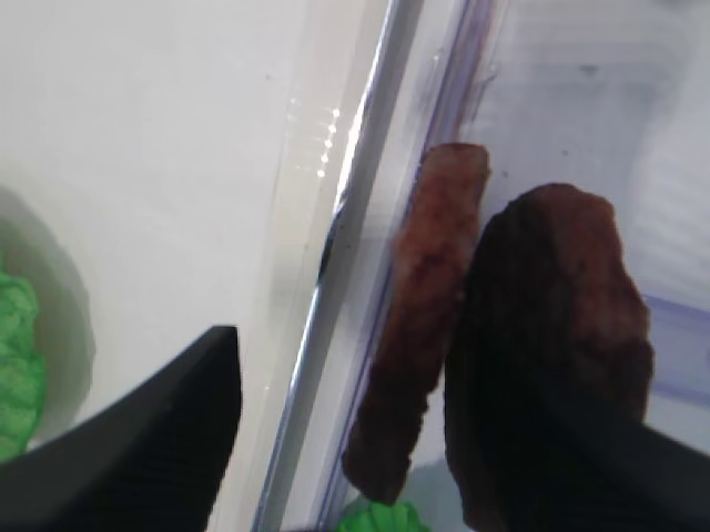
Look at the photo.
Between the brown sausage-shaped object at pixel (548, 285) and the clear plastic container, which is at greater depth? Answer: I think the clear plastic container.
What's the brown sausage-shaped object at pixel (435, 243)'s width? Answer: Looks like 0.012m.
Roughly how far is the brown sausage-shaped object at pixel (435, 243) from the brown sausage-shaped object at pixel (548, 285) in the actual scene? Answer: Best guess: 0.028m.
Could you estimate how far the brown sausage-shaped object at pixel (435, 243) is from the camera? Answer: That's 0.104m.
